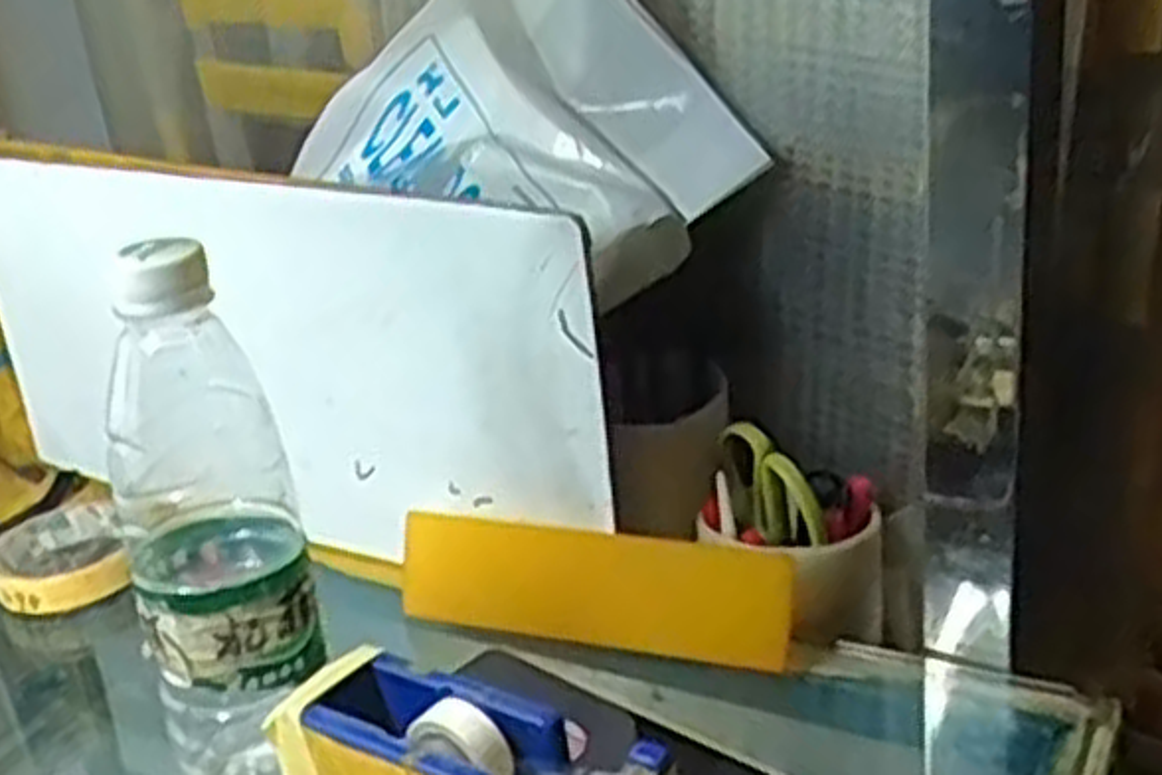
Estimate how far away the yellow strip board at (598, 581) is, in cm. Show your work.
Edges: (404, 560), (793, 617)
Physical span ≈ 18.0 cm
Apparent span = √((793 - 404)² + (617 - 560)²) = 393 px
Focal length ≈ 1350 px
Depth = focal length · physical span / apparent span = 1350 · 18.0 / 393 = 61.8 cm
